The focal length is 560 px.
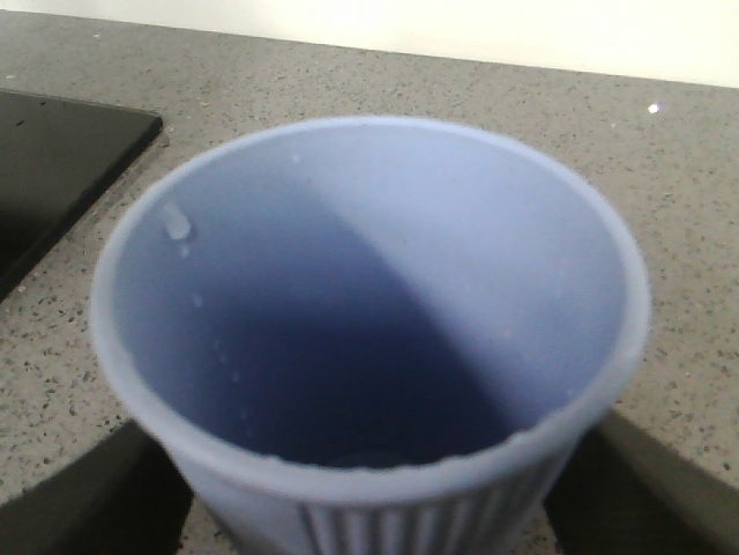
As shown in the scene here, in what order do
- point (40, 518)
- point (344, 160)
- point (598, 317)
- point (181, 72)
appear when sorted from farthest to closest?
1. point (181, 72)
2. point (344, 160)
3. point (598, 317)
4. point (40, 518)

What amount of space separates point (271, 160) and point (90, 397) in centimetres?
12.7

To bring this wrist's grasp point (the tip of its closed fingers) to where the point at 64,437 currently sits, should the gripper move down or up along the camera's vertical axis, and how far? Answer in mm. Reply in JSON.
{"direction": "down", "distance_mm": 24}

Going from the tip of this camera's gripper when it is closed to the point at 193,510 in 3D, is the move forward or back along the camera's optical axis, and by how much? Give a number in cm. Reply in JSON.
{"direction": "back", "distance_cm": 3.5}

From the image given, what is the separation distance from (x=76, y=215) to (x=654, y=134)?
278mm

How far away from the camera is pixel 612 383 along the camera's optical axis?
3.17 inches

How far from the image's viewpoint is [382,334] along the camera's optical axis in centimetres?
15.1

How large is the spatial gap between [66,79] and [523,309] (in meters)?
0.340

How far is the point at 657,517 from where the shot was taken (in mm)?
67

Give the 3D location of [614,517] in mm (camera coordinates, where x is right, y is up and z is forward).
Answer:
(30, -31, 71)

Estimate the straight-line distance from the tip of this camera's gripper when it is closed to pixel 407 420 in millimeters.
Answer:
54

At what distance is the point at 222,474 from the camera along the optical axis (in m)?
0.067

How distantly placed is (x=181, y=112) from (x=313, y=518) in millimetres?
290

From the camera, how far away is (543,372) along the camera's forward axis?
11.5 cm

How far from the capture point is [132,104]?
1.064 feet

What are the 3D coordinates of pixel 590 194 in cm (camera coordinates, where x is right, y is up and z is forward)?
(3.8, 1.2, 9.9)

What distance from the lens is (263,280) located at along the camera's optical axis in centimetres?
12.8

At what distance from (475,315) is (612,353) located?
2.04 inches

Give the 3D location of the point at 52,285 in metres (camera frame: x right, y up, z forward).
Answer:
(-0.131, -0.008, 0.232)

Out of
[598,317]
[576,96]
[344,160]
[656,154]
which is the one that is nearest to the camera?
[598,317]

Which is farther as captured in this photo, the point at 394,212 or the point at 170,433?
the point at 394,212

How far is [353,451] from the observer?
0.175 meters

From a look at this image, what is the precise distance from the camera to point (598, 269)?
0.092 metres

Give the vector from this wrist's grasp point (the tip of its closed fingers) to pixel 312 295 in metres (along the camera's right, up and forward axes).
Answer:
(-0.016, 0.024, 0.022)

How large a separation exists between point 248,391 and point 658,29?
296mm

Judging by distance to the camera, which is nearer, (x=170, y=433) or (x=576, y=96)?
(x=170, y=433)
